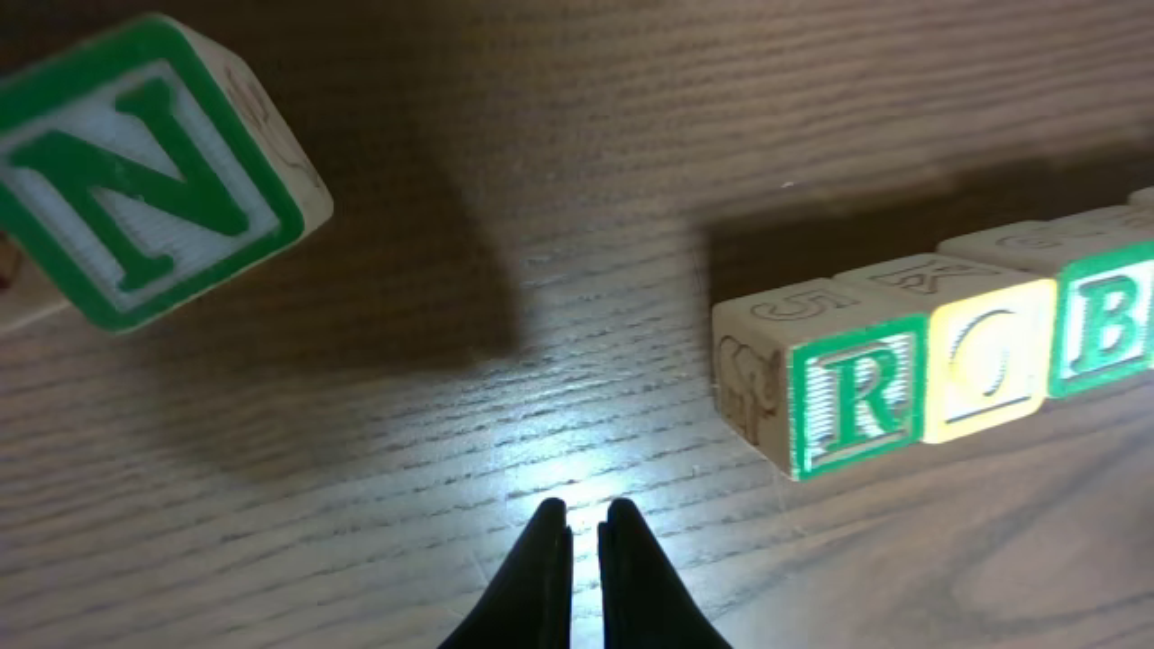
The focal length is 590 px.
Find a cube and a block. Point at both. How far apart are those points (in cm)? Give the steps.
Cube: at (987, 303), depth: about 10.9 cm
Block: at (163, 188), depth: about 7.0 cm
Gap across the image: about 12.7 cm
Depth gap = 10.9 - 7.0 = 3.9 cm
Total distance = sqrt(gap across the image^2 + depth gap^2) = sqrt(12.7^2 + 3.9^2) = 13.3 cm
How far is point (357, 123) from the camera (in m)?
0.101
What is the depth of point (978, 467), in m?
0.165
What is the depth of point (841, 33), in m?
0.118
